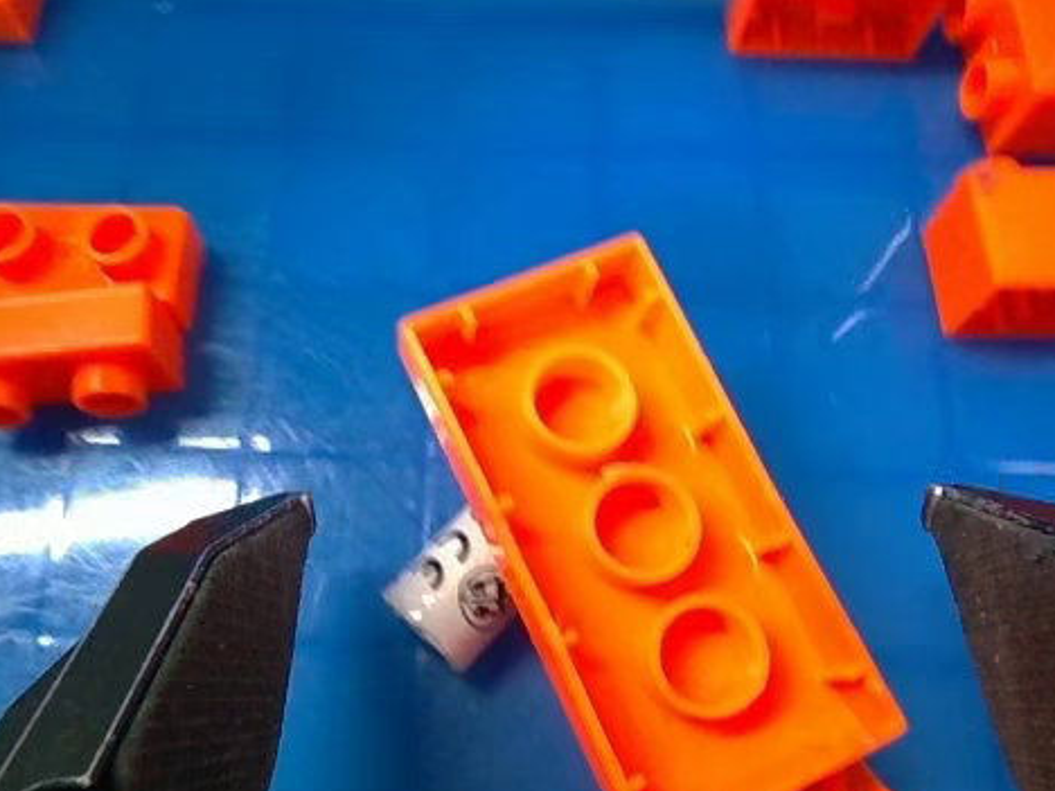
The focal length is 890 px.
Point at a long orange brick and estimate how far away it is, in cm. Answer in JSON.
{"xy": [652, 535], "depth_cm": 10.6}
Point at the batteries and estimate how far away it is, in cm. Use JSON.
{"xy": [451, 591], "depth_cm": 11.4}
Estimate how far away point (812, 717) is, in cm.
10.0
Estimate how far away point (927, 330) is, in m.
0.14
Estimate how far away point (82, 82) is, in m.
0.15
